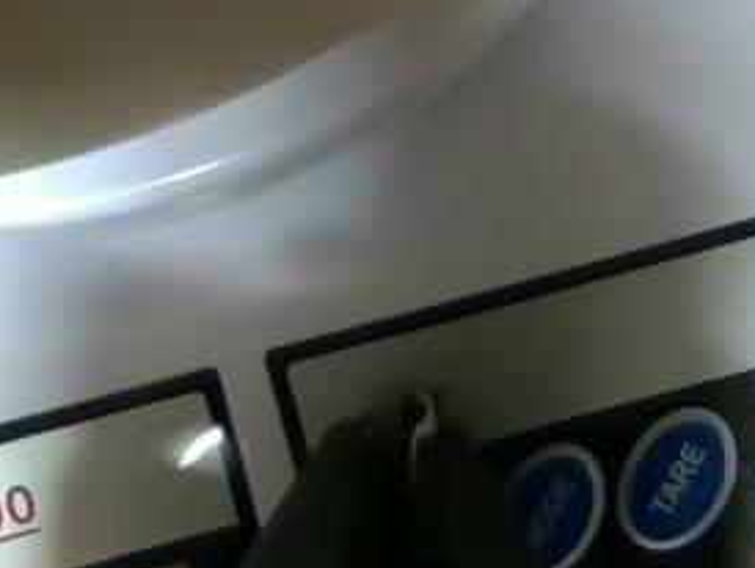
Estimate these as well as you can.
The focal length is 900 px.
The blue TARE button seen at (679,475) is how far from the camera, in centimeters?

Depth: 9.4 cm.

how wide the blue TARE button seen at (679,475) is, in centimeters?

Maybe 1.1 cm.

